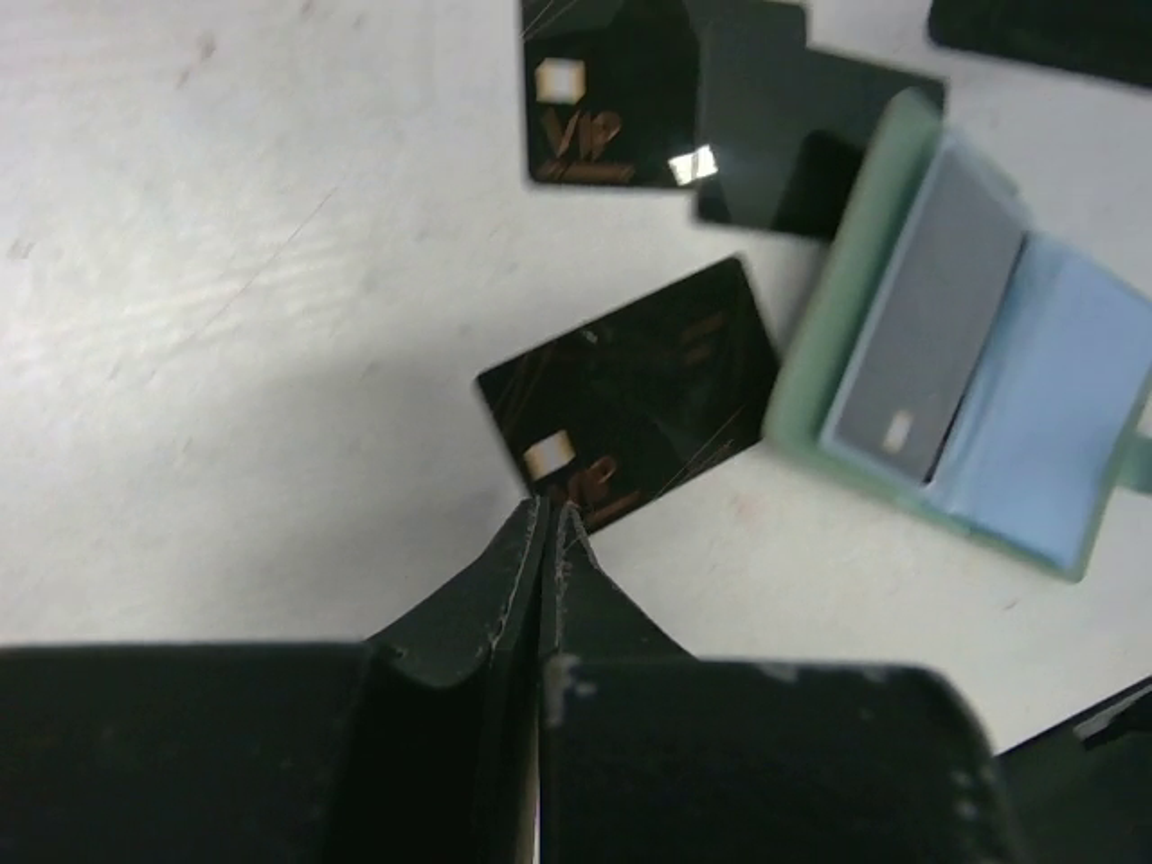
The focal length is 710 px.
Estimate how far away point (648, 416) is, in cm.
19.7
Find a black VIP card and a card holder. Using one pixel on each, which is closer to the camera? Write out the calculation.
Black VIP card: pixel (638, 400), depth ~ 19.6 cm
Card holder: pixel (1041, 441), depth ~ 23.3 cm
Compare the depths: 19.6 < 23.3
Answer: black VIP card
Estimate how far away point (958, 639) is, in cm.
24.5
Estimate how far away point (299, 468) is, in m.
0.170
